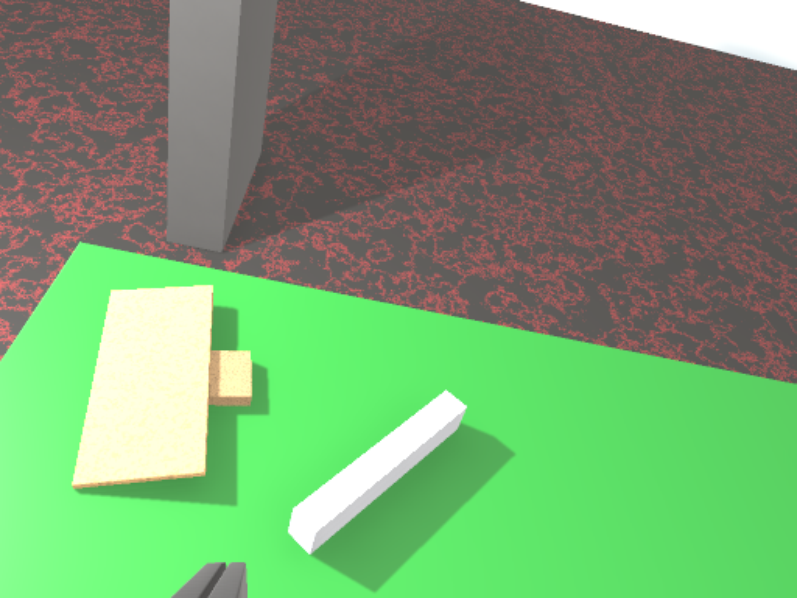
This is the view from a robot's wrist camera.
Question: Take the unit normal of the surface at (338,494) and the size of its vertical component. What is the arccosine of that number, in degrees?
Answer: 0°

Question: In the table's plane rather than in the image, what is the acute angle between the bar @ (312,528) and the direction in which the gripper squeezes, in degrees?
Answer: 48°

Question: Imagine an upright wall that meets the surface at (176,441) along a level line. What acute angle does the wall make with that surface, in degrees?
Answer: 81°

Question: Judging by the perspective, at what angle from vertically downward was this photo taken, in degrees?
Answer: 50°

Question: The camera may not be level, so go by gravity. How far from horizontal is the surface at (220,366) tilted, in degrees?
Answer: 0°

